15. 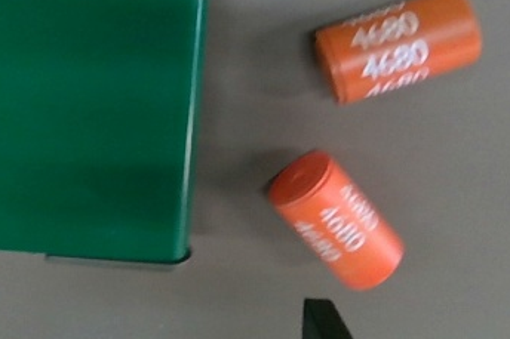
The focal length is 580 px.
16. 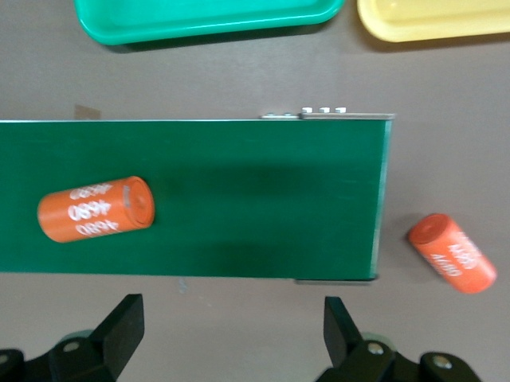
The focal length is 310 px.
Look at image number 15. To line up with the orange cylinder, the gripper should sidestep right.
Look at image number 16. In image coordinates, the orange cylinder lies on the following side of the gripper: left.
